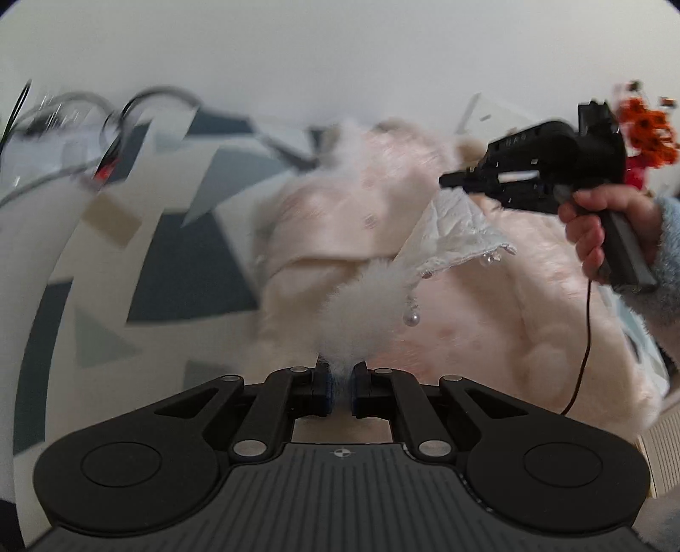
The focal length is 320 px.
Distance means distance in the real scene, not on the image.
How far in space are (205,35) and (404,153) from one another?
1.158 ft

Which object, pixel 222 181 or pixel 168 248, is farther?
pixel 222 181

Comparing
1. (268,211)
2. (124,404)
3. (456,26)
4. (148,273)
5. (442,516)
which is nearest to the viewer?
(442,516)

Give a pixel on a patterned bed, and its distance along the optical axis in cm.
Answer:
(179, 255), 25.4 cm

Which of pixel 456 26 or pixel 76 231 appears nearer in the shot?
pixel 76 231

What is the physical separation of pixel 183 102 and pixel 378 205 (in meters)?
0.34

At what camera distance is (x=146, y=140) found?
1.117ft

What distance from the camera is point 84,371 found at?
15.9 cm

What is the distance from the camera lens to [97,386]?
16.0cm

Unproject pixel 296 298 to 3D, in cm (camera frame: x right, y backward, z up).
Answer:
(-3.2, -24.2, -0.9)

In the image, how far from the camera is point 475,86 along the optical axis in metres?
0.47

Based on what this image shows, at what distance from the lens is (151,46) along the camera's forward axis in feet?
1.00

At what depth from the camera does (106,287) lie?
20.7 cm

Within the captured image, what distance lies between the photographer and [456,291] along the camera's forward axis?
0.29 metres

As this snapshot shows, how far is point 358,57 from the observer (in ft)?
1.32

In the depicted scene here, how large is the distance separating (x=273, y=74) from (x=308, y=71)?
0.172 feet

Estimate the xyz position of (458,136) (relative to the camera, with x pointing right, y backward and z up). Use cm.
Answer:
(23.5, -55.2, 29.6)

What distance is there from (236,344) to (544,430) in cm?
20.0
